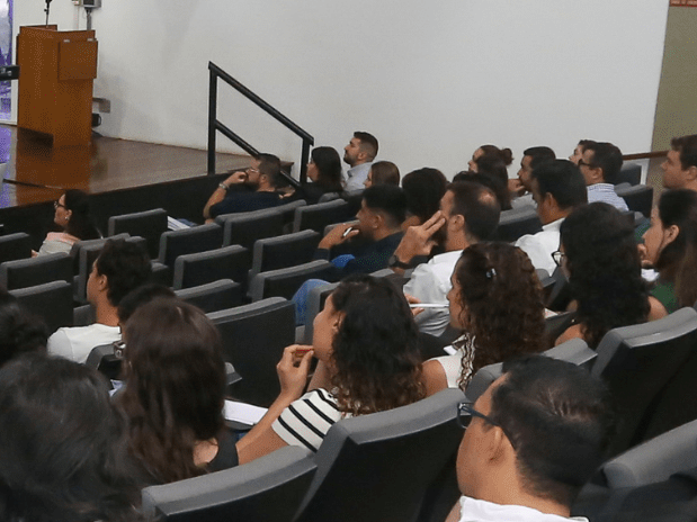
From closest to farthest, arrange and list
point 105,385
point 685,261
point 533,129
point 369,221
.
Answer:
point 105,385 < point 685,261 < point 369,221 < point 533,129

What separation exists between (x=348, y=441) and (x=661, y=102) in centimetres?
770

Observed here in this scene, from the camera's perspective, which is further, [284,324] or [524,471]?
[284,324]

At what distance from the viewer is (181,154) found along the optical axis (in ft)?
38.6

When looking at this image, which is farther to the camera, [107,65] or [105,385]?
[107,65]

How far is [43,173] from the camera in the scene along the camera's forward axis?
10.5 meters

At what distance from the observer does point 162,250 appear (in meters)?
6.87

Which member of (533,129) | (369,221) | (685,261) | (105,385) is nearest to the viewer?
(105,385)

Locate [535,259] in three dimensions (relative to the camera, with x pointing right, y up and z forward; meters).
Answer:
(0.69, 0.01, 5.66)

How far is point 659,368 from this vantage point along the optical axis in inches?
153

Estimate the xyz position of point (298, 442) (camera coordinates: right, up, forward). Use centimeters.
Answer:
(-11, -40, 323)

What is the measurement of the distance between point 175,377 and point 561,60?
7752 mm

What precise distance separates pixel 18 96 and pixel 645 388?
866 centimetres

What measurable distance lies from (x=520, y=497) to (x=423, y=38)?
884 cm

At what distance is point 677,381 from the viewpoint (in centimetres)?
411

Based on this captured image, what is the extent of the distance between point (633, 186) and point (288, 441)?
16.8 feet

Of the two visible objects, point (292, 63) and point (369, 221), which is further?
point (292, 63)

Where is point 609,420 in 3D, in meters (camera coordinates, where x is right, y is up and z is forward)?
(0.42, -0.26, 2.46)

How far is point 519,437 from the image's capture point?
92.1 inches

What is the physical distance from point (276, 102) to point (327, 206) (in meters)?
3.90

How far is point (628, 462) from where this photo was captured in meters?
3.10

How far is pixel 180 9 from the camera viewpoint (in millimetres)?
11975

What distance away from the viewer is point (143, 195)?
9.92m
